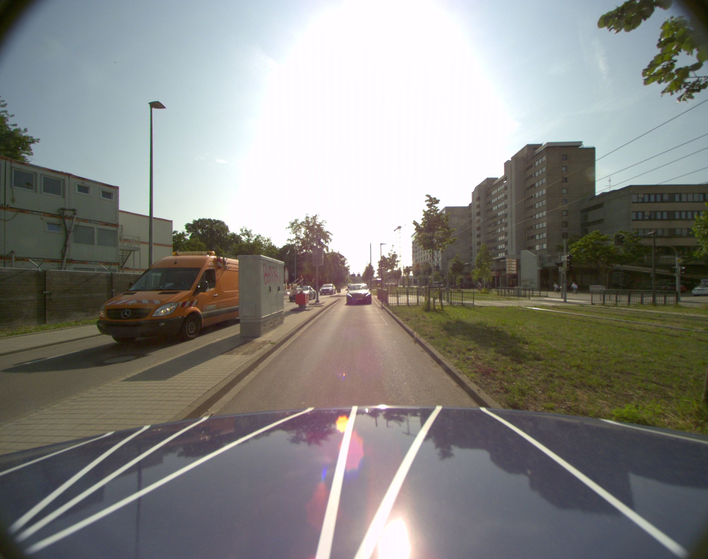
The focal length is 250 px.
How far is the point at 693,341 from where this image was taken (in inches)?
259

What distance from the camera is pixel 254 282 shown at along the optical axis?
6525 mm

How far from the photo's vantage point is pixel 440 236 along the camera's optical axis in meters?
11.9

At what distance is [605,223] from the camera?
2166 inches

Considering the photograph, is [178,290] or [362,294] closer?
[178,290]

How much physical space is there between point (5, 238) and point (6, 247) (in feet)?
1.70

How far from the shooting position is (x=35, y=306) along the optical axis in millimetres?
8961

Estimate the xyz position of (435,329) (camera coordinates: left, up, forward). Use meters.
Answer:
(-2.40, -1.41, 7.46)

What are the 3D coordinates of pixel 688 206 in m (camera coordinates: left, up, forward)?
(-66.93, 15.19, 49.90)

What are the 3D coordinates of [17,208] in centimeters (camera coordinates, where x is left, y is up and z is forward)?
(1938, 421, 1427)

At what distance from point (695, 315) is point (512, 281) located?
6310 centimetres

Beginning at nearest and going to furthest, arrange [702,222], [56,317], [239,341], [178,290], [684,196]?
[239,341] < [178,290] < [56,317] < [702,222] < [684,196]

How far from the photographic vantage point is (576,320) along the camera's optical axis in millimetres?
10142

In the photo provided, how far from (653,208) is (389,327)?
7372 centimetres

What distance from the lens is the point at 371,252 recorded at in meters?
51.2

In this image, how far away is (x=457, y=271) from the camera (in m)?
40.7

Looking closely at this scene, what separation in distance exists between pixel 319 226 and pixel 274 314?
223ft

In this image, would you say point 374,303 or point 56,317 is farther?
point 374,303

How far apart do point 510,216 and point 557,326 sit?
254ft

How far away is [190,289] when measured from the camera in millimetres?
7824

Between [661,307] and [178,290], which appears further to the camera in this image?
[661,307]

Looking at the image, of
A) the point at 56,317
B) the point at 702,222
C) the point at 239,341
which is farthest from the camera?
the point at 702,222

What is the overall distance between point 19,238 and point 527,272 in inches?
2571
